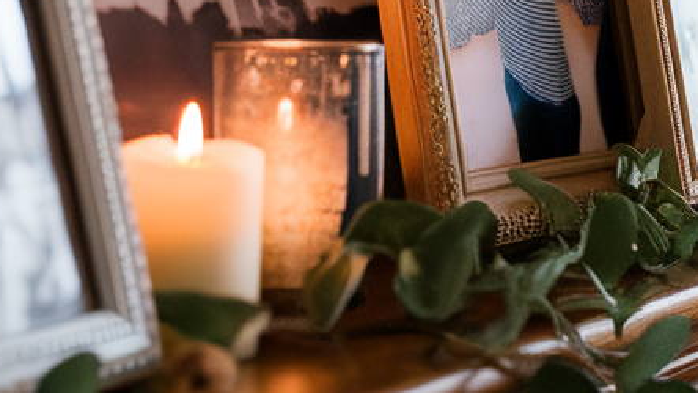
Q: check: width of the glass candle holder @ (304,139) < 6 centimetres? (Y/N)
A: N.
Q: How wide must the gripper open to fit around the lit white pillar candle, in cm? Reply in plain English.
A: The true width of the lit white pillar candle is 5.6 centimetres.
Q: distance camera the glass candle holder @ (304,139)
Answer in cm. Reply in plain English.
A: The distance between the lens and the glass candle holder @ (304,139) is 81.5 centimetres.
